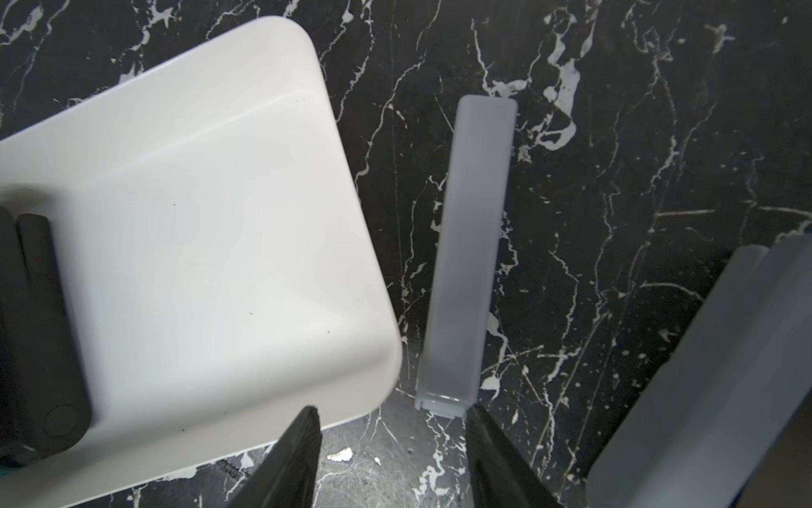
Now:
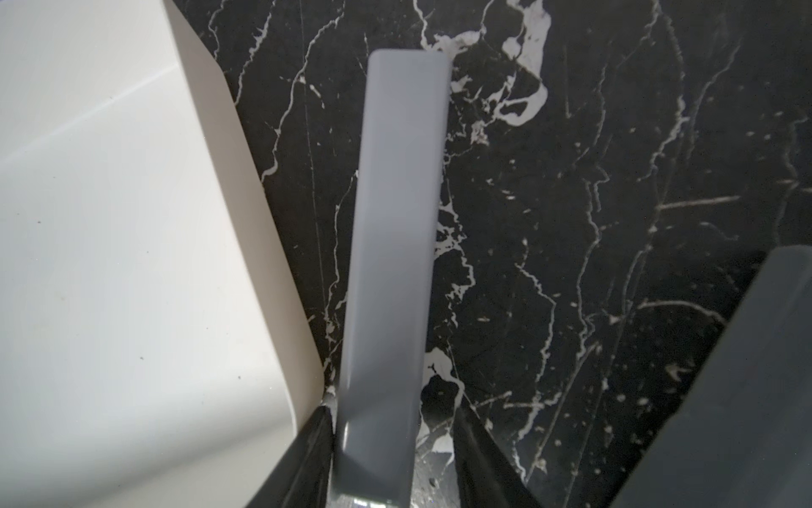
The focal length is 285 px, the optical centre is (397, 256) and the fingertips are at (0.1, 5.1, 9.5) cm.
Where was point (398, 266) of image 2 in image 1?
[476, 240]
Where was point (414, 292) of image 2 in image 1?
[486, 258]
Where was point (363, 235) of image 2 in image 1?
[453, 217]
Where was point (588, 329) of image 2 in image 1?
[602, 301]
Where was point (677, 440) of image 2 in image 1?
[665, 381]
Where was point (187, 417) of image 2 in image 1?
[288, 358]
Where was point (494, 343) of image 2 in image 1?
[531, 309]
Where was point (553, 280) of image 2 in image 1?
[577, 264]
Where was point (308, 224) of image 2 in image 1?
[391, 213]
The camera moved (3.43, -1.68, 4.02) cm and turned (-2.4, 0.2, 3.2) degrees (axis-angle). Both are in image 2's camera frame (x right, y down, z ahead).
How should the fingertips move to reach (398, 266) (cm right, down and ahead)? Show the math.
Match in image 1: (476, 240)
Lens distortion: small
Without the rotation = (476, 240) rotated by (2.4, -0.2, -3.2) degrees = (474, 224)
Disparity in x = 474 - 398 = 76 px
Pixels from centre = 474 - 397 = 77 px
Depth = (focal length · move right - pixels from centre · move ahead) / disparity = (285 · 3.43 - 77 · 4.02) / 76 = (977.55 - 309.54) / 76 = 668.01 / 76 = 8.8 cm
Right of the camera = (x - centre x) · depth / focal length = (398 - 397) · 8.8 / 285 = 0.0 cm
Down from the camera = (y - centre y) · depth / focal length = (266 - 256) · 8.8 / 285 = 0.3 cm
Offset = (right, down, depth) - fingertips = (0.0, 0.3, 8.8) - (0.1, 5.1, 9.5) = (-0.1, -4.8, -0.7) cm
Between the fingers? no
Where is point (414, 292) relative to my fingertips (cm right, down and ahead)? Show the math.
Match in image 1: (486, 258)
Lens distortion: small
Without the rotation = (486, 258) rotated by (2.4, -0.2, -3.2) degrees = (485, 241)
Disparity in x = 485 - 414 = 71 px
Pixels from centre = 485 - 397 = 88 px
Depth = (focal length · move right - pixels from centre · move ahead) / disparity = (285 · 3.43 - 88 · 4.02) / 71 = (977.55 - 353.76) / 71 = 623.79 / 71 = 8.8 cm
Right of the camera = (x - centre x) · depth / focal length = (414 - 397) · 8.8 / 285 = 0.5 cm
Down from the camera = (y - centre y) · depth / focal length = (292 - 256) · 8.8 / 285 = 1.1 cm
Offset = (right, down, depth) - fingertips = (0.5, 1.1, 8.8) - (0.1, 5.1, 9.5) = (0.4, -4.0, -0.7) cm
Between the fingers? no
